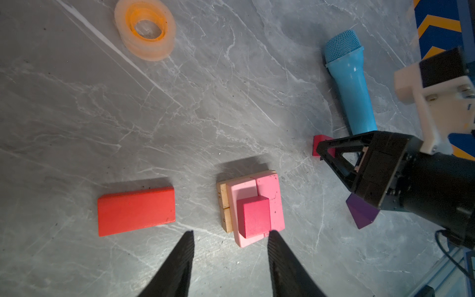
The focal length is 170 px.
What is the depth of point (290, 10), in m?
0.253
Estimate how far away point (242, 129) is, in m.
0.209
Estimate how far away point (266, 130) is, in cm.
22.3
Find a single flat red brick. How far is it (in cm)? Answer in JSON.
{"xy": [136, 210], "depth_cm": 14.7}
